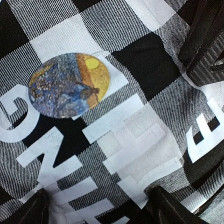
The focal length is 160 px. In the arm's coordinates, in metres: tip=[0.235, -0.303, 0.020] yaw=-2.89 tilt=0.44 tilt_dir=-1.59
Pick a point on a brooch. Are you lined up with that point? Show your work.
Brooch: pixel (69, 85)
Going straight down, the gripper lands at: (101, 197)
Gap right in the picture ≈ -0.017 m
Gap up in the picture ≈ 0.070 m
Picture right, in the arm's axes = (cos(yaw), sin(yaw)) = (cos(-2.89), sin(-2.89)) = (-0.969, -0.249)
Picture up, in the arm's axes = (-sin(yaw), cos(yaw)) = (0.249, -0.969)
Move = gap right × picture right + gap up × picture up = -0.017 × (-0.969, -0.249) + 0.070 × (0.249, -0.969) = (0.034, -0.064) m
Target = tip + move = (0.235, -0.303) + (0.034, -0.064) = (0.269, -0.367) m
Length of the move = √(0.034² + (-0.064)²) = 0.072 m
Lined up (within 0.02 m)? 0.072 ≥ 0.02, so no
